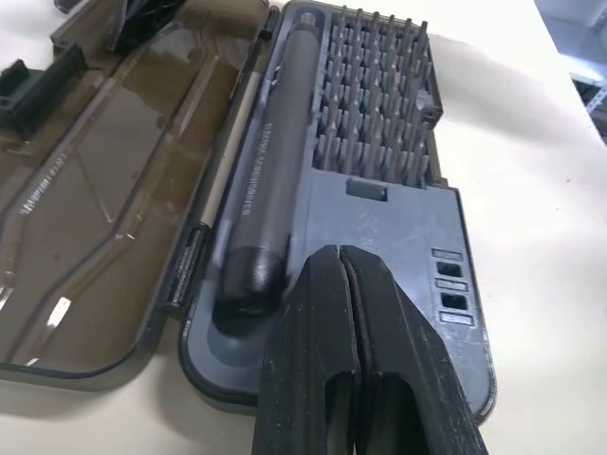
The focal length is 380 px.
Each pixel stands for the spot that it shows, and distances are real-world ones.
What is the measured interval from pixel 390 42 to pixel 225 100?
0.086 m

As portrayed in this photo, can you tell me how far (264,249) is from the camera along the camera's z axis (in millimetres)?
98

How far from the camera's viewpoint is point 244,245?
9.9 cm

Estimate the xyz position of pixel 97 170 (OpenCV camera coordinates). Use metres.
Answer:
(-0.070, -0.020, 0.127)

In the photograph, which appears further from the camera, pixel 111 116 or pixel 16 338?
pixel 111 116

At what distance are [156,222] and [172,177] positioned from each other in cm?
2.0

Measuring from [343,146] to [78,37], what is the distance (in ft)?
0.409

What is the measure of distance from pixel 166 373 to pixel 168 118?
99mm

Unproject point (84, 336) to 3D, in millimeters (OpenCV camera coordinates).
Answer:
(-55, 27, 94)

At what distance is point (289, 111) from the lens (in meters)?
0.131

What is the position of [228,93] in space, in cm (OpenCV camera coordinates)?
(-3.3, -6.0, 16.5)

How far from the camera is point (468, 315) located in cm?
10.3

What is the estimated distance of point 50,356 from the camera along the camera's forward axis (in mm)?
89

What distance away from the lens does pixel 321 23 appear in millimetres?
186

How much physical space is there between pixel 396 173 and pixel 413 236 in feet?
0.093

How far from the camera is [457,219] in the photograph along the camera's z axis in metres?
0.123

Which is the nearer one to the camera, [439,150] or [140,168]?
[140,168]

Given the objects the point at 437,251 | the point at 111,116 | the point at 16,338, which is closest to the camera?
the point at 16,338

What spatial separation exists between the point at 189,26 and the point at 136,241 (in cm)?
13.4

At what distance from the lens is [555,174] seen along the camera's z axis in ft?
0.543

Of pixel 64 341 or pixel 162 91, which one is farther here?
pixel 162 91

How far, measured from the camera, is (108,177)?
0.410 feet

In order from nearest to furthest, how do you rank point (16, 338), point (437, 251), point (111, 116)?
point (16, 338), point (437, 251), point (111, 116)
